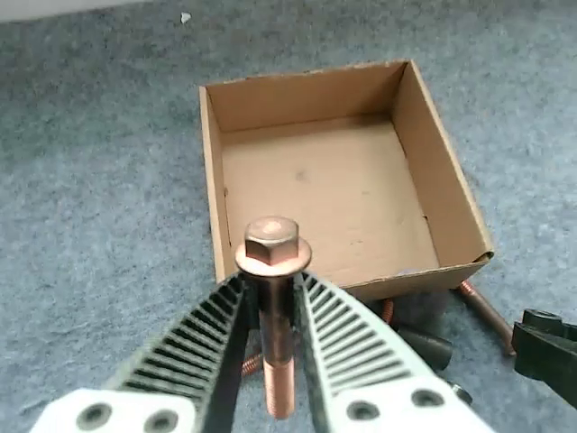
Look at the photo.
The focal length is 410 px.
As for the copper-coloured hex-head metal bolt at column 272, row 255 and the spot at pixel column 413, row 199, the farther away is the spot at pixel column 413, row 199.
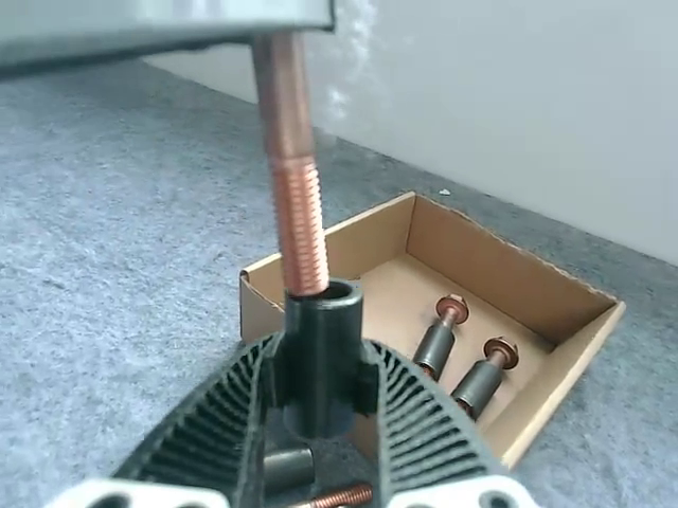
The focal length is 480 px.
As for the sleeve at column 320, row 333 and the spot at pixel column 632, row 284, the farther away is the spot at pixel column 632, row 284.
